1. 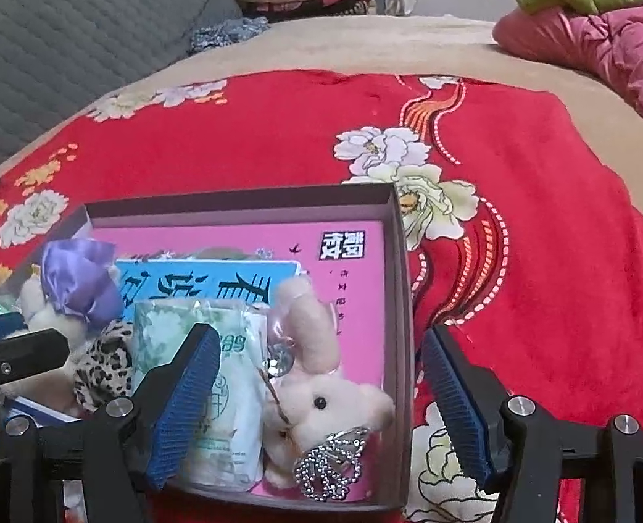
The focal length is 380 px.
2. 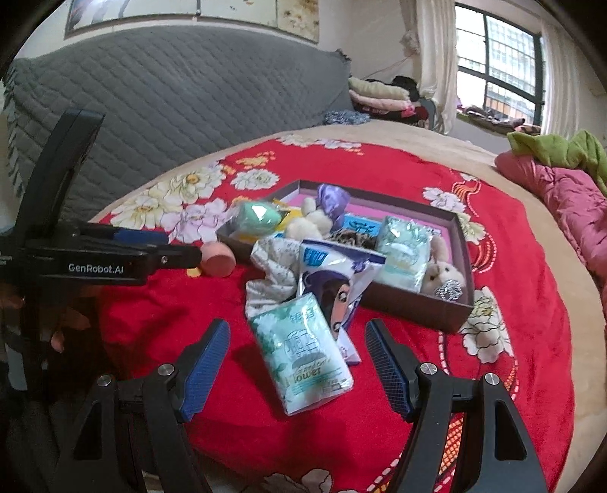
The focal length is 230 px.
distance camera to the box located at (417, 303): 19.3 centimeters
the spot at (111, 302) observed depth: 22.3 centimeters
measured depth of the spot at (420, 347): 18.7 centimeters
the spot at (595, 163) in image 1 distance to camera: 33.7 centimeters
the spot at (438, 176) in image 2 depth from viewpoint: 51.4 centimeters
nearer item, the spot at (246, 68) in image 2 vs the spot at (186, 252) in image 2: The spot at (186, 252) in image 2
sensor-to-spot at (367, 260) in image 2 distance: 19.2 centimeters
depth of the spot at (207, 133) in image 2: 68.5 centimeters
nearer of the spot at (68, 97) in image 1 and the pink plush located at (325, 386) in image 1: The pink plush located at (325, 386) in image 1
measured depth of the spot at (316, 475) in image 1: 11.9 centimeters
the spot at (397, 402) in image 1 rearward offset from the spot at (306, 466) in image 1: 3.1 centimeters
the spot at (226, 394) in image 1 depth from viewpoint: 13.7 centimeters
